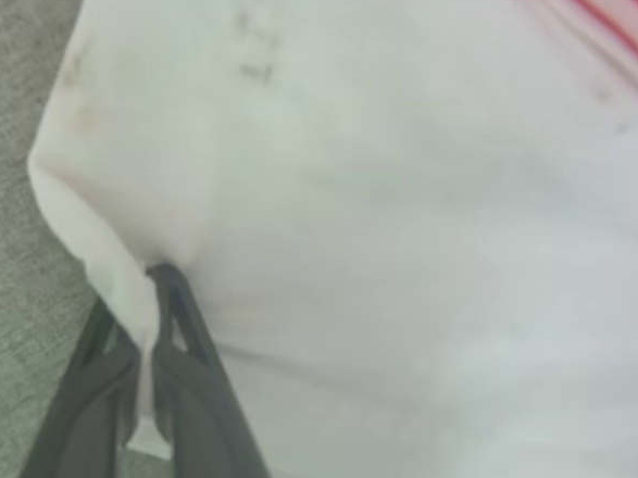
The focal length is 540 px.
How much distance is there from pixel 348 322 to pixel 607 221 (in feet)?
0.16

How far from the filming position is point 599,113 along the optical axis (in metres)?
0.11

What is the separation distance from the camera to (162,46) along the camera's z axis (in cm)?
8.5

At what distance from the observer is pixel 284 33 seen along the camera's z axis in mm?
90

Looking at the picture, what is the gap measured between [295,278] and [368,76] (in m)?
0.04

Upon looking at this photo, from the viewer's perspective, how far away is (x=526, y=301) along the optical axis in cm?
10.8

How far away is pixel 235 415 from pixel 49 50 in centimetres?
6.4

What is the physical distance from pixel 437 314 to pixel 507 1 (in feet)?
0.18

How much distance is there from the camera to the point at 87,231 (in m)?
0.08

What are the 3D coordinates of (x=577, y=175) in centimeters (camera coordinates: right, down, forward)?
(4.3, -1.1, 10.7)

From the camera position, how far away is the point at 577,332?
11.2cm

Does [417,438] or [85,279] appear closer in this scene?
[85,279]

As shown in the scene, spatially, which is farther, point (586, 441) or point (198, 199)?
point (586, 441)

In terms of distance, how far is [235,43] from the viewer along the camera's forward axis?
0.09 m

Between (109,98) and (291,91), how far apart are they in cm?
3.0

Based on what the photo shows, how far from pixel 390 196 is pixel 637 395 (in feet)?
0.21

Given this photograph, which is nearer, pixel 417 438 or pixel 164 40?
pixel 164 40

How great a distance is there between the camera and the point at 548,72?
0.340 ft

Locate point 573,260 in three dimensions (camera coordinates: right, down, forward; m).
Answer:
(0.044, 0.004, 0.110)

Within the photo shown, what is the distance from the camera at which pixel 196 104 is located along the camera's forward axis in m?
0.09

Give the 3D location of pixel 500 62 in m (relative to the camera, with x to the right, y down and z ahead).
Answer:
(0.029, -0.030, 0.101)
